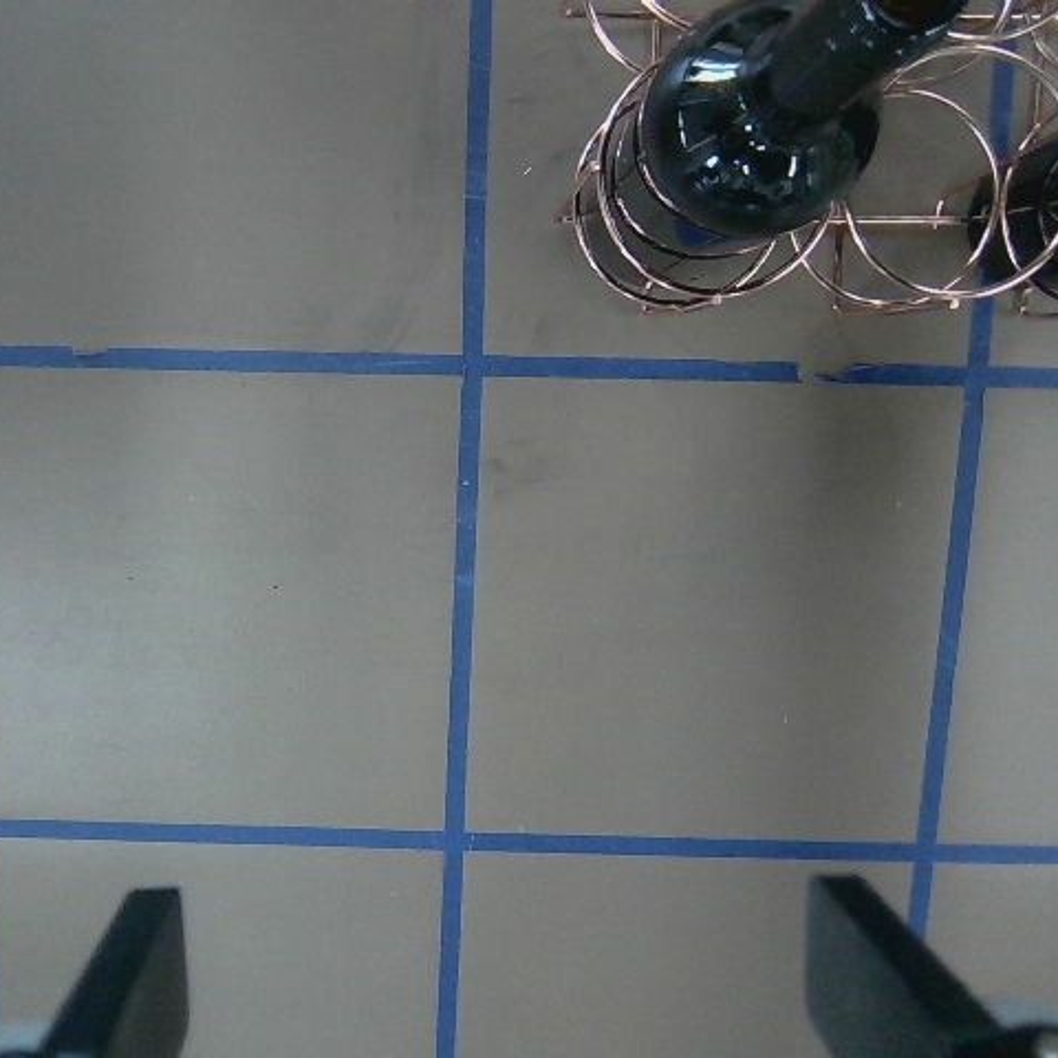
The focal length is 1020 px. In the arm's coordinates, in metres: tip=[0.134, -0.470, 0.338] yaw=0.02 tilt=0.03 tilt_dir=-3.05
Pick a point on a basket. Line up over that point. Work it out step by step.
Basket: pixel (900, 247)
Going straight down, the gripper lands at: (457, 582)
Error right in the picture ≈ 0.206 m
Error up in the picture ≈ 0.155 m
Picture right, in the arm's axes = (cos(yaw), sin(yaw)) = (cos(0.02), sin(0.02)) = (1.000, 0.020)
Picture up, in the arm's axes = (-sin(yaw), cos(yaw)) = (-0.020, 1.000)
Move = error right · picture right + error up · picture up = 0.206 · (1.000, 0.020) + 0.155 · (-0.020, 1.000) = (0.203, 0.159) m
Goal = tip + move = (0.134, -0.470) + (0.203, 0.159) = (0.337, -0.311) m
Distance to move = √(0.203² + 0.159²) = 0.258 m
Lined up before the move (within 0.02 m)? 0.258 ≥ 0.02, so no
